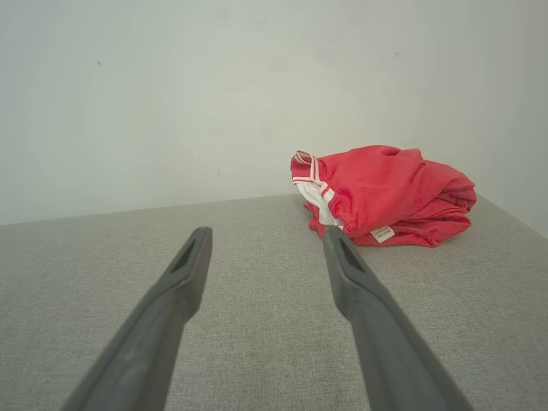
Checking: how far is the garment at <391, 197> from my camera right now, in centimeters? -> 27.3 cm
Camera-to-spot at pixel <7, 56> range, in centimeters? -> 52.0 cm
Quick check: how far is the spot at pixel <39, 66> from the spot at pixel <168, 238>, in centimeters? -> 46.2 cm
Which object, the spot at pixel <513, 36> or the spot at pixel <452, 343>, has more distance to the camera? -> The spot at pixel <513, 36>
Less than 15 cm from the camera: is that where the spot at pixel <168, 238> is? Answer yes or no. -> No
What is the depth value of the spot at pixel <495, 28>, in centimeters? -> 50.4 cm
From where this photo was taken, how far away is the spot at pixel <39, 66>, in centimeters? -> 52.8 cm
